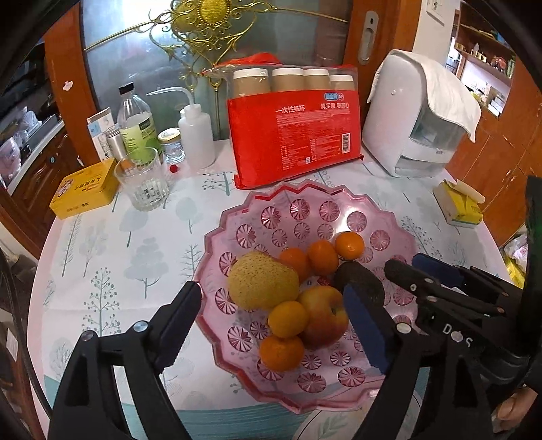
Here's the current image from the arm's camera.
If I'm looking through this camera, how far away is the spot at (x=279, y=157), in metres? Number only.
0.326
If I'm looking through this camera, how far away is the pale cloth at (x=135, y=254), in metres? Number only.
0.276
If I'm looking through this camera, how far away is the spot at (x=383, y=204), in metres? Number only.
0.368
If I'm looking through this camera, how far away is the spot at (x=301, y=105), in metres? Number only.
0.293
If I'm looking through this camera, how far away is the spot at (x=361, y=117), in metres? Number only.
0.453
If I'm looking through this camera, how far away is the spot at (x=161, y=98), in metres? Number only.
0.352
